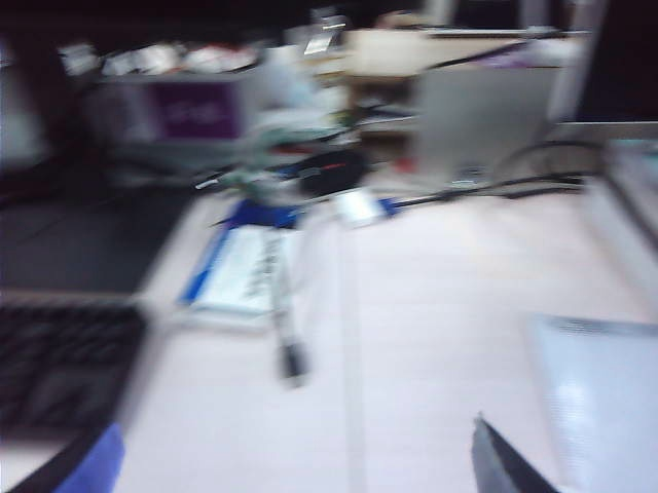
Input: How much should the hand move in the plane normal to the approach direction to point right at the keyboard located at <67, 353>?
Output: 0.230 meters left, then 0.201 meters down.
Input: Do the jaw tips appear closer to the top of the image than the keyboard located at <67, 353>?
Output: No.
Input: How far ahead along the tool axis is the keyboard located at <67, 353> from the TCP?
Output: Approximately 0.247 meters.
